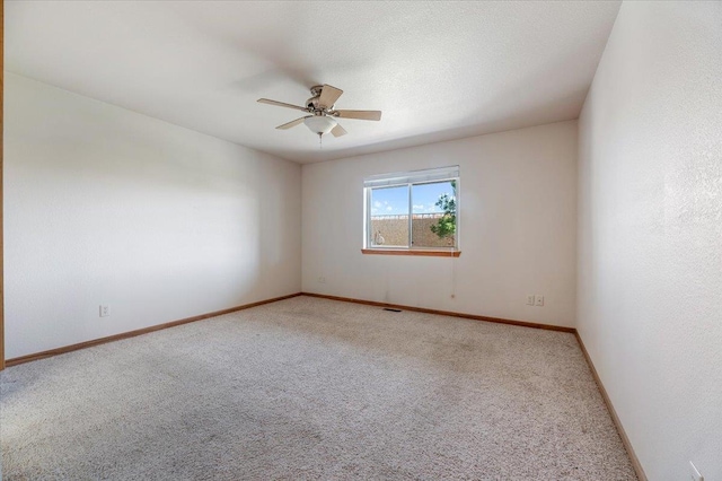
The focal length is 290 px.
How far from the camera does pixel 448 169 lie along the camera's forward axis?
4055 mm

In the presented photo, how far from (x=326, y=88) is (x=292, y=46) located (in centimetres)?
34

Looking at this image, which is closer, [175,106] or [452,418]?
[452,418]

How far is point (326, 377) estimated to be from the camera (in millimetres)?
2266

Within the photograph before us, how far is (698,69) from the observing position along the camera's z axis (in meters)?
0.94

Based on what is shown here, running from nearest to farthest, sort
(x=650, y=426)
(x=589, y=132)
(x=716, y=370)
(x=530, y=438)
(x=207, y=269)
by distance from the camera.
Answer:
(x=716, y=370)
(x=650, y=426)
(x=530, y=438)
(x=589, y=132)
(x=207, y=269)

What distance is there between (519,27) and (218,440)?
2982mm

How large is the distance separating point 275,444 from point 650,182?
217 centimetres

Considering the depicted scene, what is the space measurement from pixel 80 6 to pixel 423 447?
314 centimetres

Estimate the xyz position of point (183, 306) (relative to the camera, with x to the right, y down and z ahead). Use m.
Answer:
(-2.23, 0.83, 3.67)

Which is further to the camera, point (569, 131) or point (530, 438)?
point (569, 131)

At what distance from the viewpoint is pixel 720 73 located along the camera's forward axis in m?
0.84

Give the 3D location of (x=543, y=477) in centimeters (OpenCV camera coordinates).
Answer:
(82, 106, 132)

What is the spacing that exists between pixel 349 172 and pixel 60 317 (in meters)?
3.90

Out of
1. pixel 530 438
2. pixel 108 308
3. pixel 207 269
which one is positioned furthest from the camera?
pixel 207 269

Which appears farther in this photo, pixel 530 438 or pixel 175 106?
pixel 175 106

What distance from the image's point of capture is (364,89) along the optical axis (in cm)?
264

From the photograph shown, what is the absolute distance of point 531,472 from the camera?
1.34m

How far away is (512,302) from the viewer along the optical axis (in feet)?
12.0

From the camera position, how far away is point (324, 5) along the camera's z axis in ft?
5.52

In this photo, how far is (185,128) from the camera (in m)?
3.65

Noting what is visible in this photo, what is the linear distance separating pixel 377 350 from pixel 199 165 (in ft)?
10.6

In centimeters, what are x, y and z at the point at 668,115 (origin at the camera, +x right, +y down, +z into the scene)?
(118, -48, 112)
